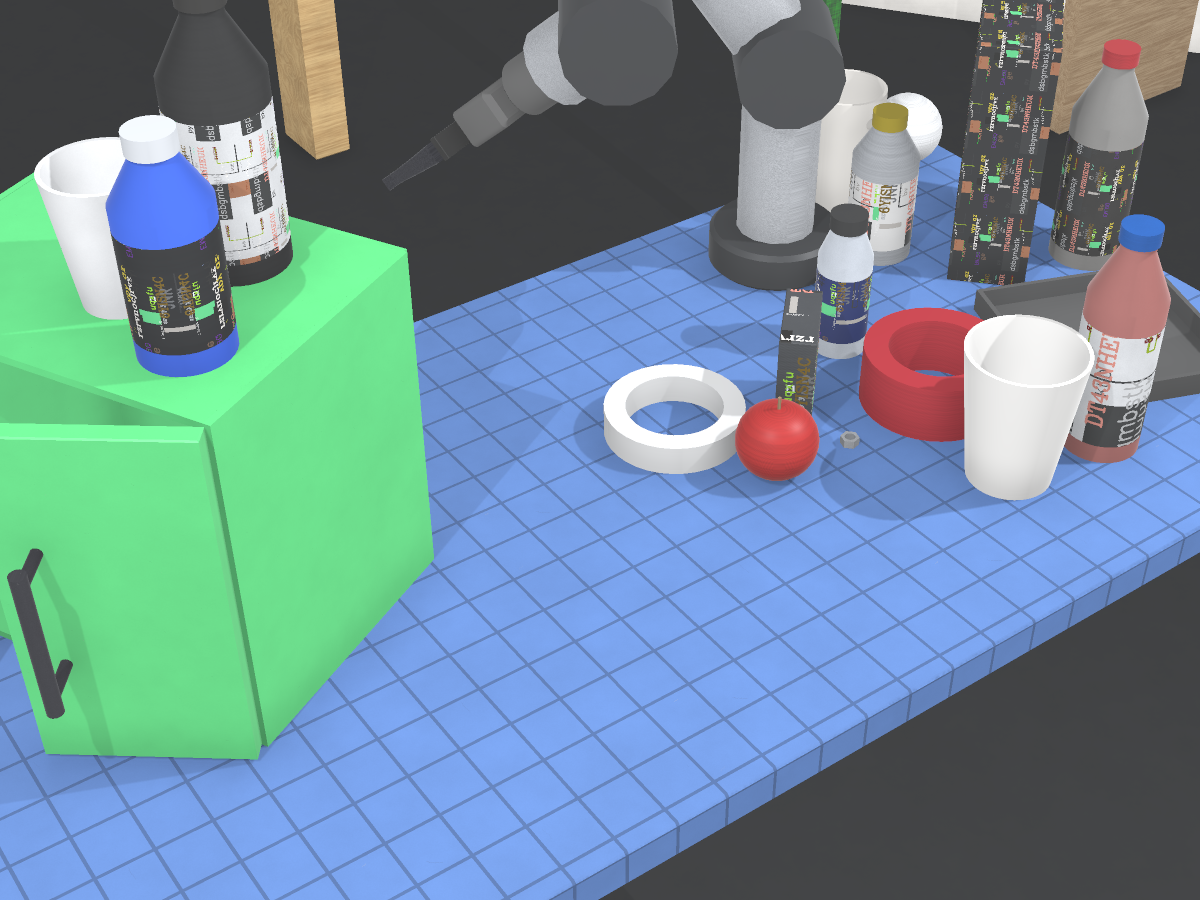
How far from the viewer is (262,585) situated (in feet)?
3.48

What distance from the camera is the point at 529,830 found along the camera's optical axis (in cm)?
106.8

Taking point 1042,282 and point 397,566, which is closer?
point 397,566

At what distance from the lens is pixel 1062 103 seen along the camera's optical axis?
363.8cm

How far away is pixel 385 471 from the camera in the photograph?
1161 millimetres

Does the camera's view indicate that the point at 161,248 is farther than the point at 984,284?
No

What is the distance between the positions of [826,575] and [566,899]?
0.32 metres

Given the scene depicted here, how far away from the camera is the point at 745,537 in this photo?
1279mm

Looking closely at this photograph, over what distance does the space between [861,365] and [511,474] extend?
0.29m

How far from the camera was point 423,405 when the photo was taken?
4.620 feet

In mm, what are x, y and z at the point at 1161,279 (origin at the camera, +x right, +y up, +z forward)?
(400, 122, 1263)

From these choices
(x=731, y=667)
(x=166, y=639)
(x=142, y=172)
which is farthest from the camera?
(x=731, y=667)

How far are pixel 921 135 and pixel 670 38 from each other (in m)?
0.45

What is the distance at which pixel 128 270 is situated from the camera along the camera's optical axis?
966 mm

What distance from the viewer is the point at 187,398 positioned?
98.7 cm

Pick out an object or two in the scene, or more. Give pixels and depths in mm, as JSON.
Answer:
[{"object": "bottle", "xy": [886, 182], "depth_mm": 1514}]

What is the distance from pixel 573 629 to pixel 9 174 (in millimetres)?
2742

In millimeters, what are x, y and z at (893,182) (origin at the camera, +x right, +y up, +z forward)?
(251, 229, 1514)
